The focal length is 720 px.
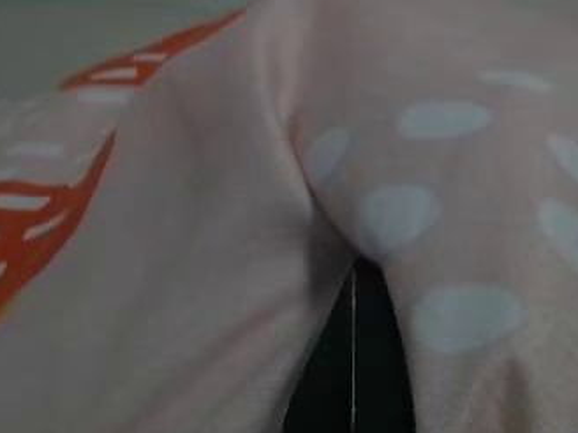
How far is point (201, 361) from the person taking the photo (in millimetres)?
102

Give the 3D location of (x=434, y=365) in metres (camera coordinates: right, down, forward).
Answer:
(0.014, 0.015, 0.071)

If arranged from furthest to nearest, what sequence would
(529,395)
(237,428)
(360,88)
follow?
(360,88) > (237,428) > (529,395)

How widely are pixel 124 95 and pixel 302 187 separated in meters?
0.114

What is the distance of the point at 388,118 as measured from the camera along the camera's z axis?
0.106 m

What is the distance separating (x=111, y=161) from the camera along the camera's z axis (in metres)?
0.158

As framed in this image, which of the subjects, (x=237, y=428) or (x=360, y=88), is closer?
(x=237, y=428)

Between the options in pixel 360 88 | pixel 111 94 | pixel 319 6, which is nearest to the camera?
pixel 360 88

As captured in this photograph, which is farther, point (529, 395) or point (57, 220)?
point (57, 220)

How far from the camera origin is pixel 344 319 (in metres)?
0.082

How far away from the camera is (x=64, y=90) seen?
227 millimetres

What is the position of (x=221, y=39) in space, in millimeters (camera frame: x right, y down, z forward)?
(-14, -36, 145)

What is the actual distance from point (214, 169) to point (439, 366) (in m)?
0.069

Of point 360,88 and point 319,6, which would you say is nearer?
point 360,88

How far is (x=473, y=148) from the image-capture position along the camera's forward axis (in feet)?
0.306

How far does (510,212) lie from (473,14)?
0.063 meters

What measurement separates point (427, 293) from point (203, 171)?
64 mm

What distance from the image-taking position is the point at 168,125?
0.149 m

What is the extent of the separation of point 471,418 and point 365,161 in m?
0.044

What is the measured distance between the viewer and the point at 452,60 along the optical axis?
115 mm

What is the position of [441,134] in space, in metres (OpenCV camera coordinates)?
(0.021, -0.011, 0.098)

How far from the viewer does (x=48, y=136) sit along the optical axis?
20.0cm

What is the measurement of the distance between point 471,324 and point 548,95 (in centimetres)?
5.1
